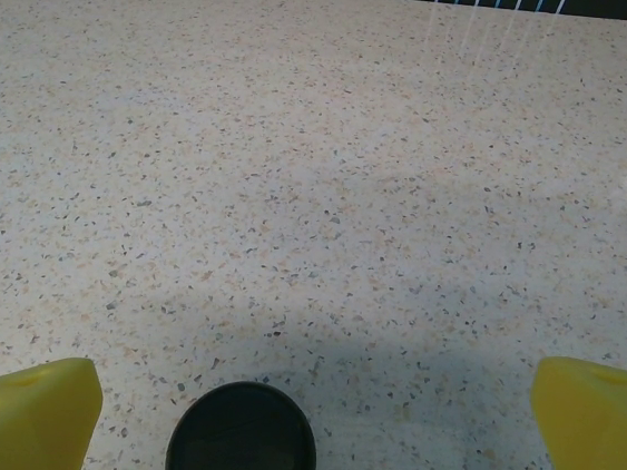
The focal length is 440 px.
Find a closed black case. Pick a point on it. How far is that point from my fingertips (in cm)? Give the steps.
Where the fingertips would meet: at (314, 380), depth: about 9.3 cm
Closed black case: at (241, 432), depth: about 14.3 cm
Forward = object depth - fingertip depth = 14.3 - 9.3 = 5.0 cm
Right of the fingertips: about -2.3 cm
Down from the fingertips: about 3.6 cm
Total distance = sqrt(forward^2 + right^2 + down^2) = sqrt(5.0^2 + (-2.3)^2 + 3.6^2) = 6.6 cm
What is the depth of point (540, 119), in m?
0.291
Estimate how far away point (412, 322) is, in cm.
19.2
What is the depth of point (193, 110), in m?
0.285
